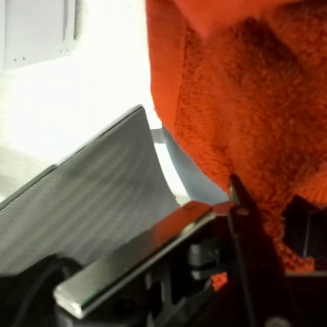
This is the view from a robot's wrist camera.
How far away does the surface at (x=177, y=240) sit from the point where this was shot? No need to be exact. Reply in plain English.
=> Measured from the camera, the surface at (x=177, y=240) is 11 cm away.
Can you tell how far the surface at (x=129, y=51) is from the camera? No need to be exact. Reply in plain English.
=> The surface at (x=129, y=51) is at a depth of 108 cm.
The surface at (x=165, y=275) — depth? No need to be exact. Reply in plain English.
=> The z-distance from the camera to the surface at (x=165, y=275) is 11 cm.
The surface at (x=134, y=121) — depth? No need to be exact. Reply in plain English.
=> From the look of it, the surface at (x=134, y=121) is 41 cm from the camera.
